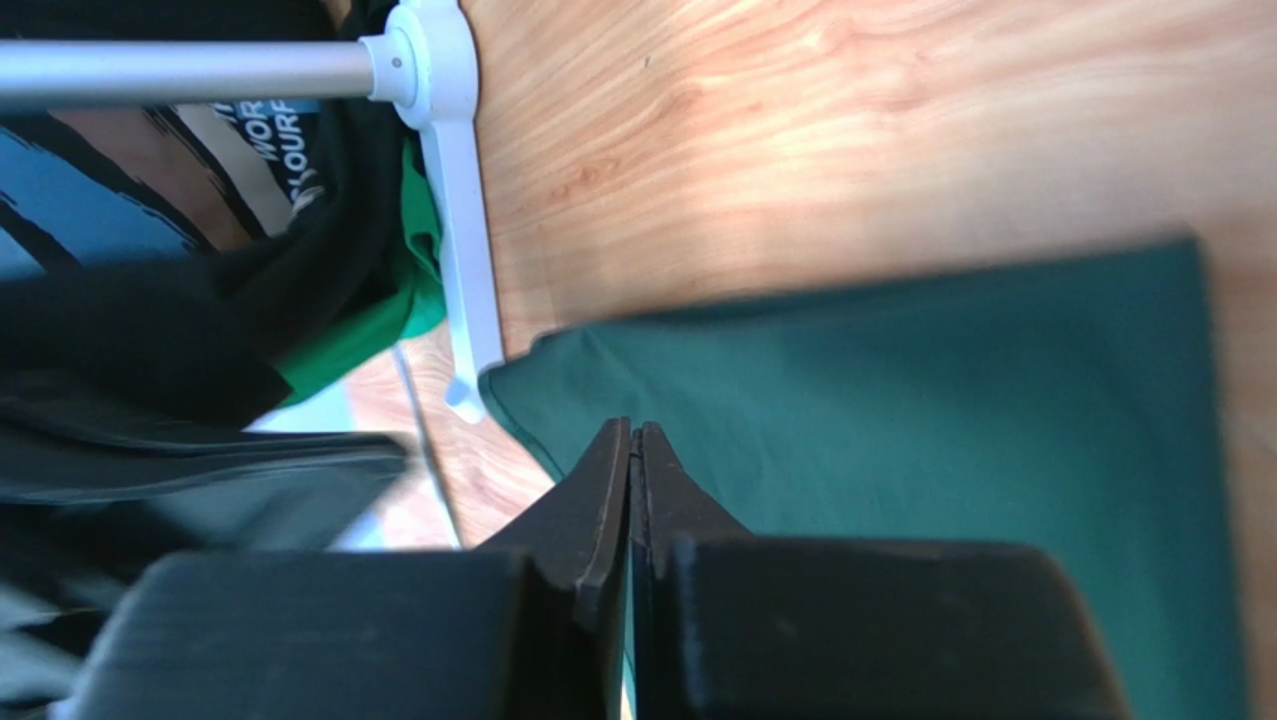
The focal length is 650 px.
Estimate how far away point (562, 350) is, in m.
0.272
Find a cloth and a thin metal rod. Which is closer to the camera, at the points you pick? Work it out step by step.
Cloth: pixel (977, 405), depth ≈ 14.8 cm
Thin metal rod: pixel (59, 74), depth ≈ 24.5 cm
Comparison: 14.8 < 24.5
Closer: cloth
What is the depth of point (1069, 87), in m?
0.123
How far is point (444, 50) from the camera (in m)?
0.301
